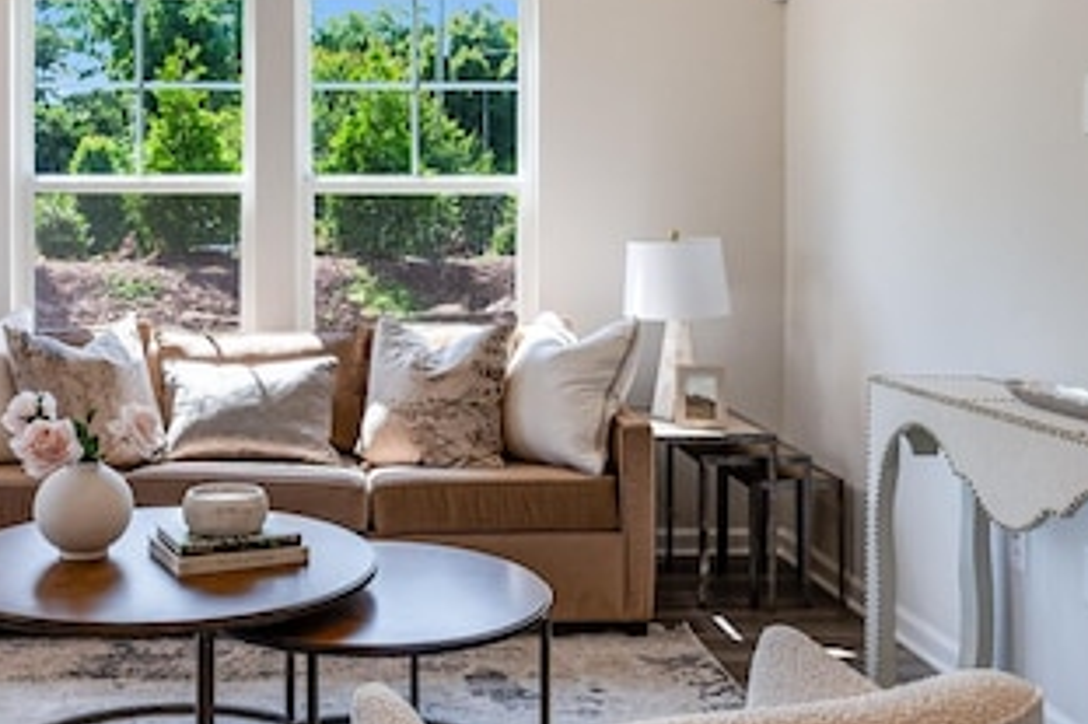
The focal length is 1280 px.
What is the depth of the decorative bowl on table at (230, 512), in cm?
251.8
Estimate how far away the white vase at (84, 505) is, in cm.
254.9
